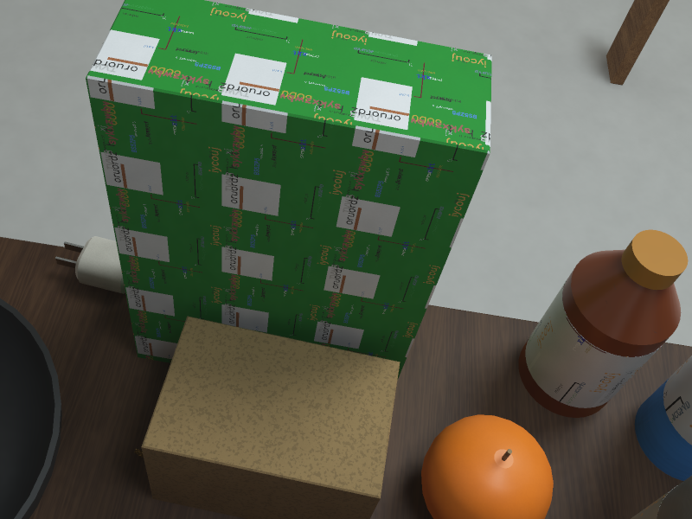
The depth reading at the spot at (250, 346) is 403 millimetres.
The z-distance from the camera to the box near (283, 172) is 322 millimetres.
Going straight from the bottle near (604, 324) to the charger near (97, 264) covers 308 millimetres.
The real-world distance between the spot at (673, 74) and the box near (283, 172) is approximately 1837 millimetres.
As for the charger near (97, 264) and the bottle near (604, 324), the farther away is the charger.
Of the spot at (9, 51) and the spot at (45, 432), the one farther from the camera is the spot at (9, 51).
